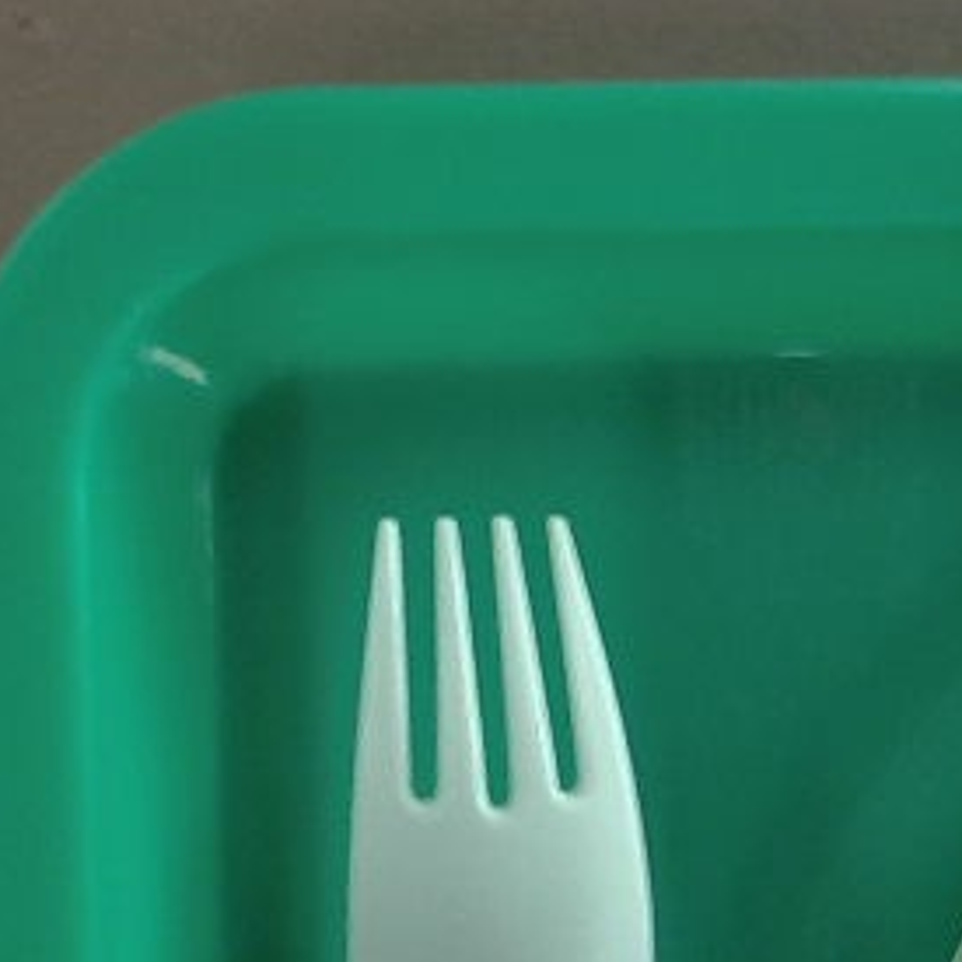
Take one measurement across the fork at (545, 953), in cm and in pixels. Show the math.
True span ≈ 2.6 cm
Edge pixels: (348, 953), (652, 953)
Span in the image = 652 − 348 = 304 px
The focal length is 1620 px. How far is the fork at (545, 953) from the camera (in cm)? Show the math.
Distance = focal length × true span / span in the image = 1620 × 2.6 / 304 = 13.9 cm
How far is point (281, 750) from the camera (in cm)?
18.2
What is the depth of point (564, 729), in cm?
15.8
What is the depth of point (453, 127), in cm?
15.0
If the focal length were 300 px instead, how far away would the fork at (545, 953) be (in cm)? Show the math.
Distance = focal length × true span / span in the image = 300 × 2.6 / 304 = 2.6 cm
